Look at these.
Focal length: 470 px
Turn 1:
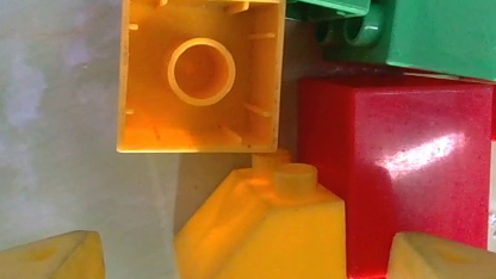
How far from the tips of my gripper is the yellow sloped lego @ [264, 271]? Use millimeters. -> Approx. 17 mm.
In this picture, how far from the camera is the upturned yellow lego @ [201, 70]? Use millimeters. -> Approx. 103 mm.
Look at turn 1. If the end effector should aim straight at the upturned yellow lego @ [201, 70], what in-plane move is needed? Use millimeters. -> 10 mm left, 24 mm up.
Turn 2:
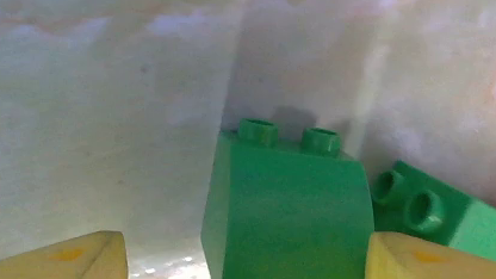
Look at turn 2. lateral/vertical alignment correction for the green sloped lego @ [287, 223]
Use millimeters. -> 9 mm right, 1 mm up.
